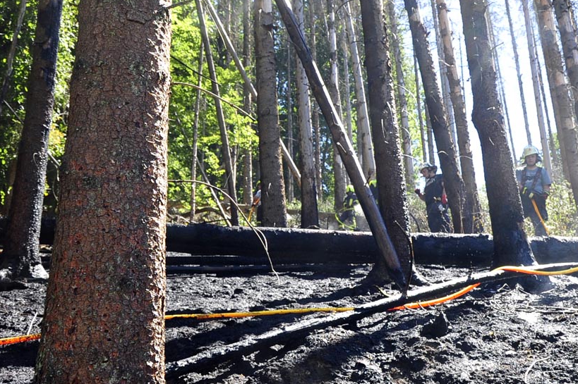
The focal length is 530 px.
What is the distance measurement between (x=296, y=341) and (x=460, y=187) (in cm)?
741

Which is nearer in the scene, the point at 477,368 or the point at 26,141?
the point at 477,368

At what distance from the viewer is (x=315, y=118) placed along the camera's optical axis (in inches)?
1065

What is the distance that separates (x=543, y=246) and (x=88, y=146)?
5922 mm

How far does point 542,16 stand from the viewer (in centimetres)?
1111

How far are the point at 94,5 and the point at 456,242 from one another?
5.28m

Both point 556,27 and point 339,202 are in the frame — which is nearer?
point 556,27

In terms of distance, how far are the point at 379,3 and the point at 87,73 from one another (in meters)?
4.62

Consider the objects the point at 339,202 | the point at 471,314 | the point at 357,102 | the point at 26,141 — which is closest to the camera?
the point at 471,314

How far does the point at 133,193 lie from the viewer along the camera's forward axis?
6.56 ft

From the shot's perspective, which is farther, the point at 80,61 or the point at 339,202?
the point at 339,202

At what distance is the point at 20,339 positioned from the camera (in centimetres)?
388

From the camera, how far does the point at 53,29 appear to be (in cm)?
585

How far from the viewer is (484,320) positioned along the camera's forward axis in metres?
4.21

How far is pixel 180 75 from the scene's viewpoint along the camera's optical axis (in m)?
18.1

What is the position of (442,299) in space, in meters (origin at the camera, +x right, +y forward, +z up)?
(1.40, 4.71, -0.98)

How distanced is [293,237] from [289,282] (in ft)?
2.34

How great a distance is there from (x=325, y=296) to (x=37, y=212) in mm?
3046

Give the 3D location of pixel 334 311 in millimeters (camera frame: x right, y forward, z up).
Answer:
(373, 4314, -976)

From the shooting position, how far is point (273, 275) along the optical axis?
592 centimetres

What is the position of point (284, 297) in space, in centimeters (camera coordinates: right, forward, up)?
(-3, 511, -102)

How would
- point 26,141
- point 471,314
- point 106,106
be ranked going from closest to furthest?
point 106,106
point 471,314
point 26,141

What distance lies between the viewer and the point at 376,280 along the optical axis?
5305mm
